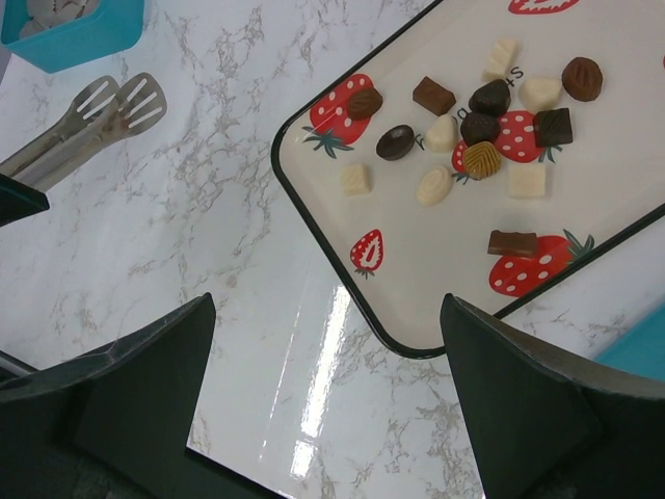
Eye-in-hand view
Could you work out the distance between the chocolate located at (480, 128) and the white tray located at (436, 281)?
Approximately 13.3 cm.
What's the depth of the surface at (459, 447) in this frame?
Approximately 31.6 cm.
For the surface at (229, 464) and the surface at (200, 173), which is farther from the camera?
The surface at (200, 173).
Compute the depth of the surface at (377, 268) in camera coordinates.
Approximately 36.1 cm.
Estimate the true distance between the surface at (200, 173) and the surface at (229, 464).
Approximately 30.2 cm.
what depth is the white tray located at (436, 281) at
Approximately 34.2 cm.
